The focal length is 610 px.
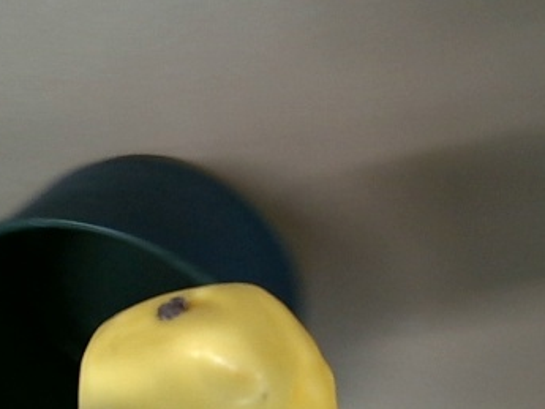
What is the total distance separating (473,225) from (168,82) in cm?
14.6

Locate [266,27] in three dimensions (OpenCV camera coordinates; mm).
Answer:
(-3, -71, 252)

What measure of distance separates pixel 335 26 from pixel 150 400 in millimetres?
173

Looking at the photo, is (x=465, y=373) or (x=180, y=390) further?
(x=465, y=373)

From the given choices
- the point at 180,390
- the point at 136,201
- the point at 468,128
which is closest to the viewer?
the point at 180,390

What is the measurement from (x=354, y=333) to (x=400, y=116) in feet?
0.365

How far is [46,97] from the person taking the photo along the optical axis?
0.283 m

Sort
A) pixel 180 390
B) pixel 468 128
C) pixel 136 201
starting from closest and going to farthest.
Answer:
pixel 180 390 → pixel 136 201 → pixel 468 128

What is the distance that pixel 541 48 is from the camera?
23.7 centimetres

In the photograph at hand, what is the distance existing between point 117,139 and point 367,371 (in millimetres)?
169

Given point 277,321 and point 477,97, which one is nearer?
point 277,321

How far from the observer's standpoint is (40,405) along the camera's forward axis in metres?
0.305

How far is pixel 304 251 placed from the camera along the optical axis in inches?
11.39

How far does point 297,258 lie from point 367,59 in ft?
0.317

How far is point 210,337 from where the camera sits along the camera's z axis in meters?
0.125

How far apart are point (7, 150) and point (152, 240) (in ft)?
0.442

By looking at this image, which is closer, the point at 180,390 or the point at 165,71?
the point at 180,390

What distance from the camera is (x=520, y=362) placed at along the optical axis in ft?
0.957

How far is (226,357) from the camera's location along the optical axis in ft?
0.404

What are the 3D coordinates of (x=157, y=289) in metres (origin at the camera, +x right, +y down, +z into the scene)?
(-0.058, 0.043, 0.307)

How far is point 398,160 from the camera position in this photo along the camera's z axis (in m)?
0.264

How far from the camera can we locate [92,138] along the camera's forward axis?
0.939ft

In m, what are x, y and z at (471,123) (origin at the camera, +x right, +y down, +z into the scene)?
(0.081, -0.032, 0.252)
